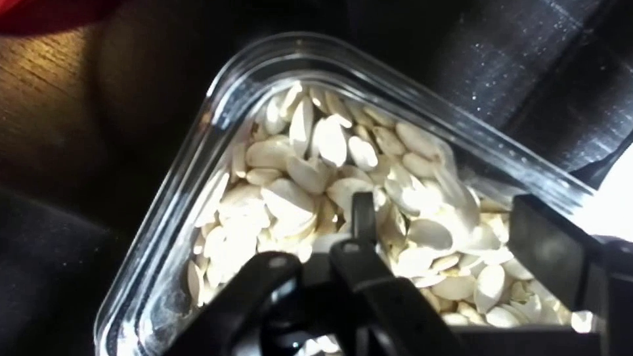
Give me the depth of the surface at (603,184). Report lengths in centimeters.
22.7 centimeters
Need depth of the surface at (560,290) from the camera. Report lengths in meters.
0.128 meters
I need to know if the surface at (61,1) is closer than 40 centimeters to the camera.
Yep
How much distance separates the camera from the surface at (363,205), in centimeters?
15.3 centimeters
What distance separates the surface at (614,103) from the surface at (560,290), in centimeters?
13.1 centimeters
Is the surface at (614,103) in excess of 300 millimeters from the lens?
Nope
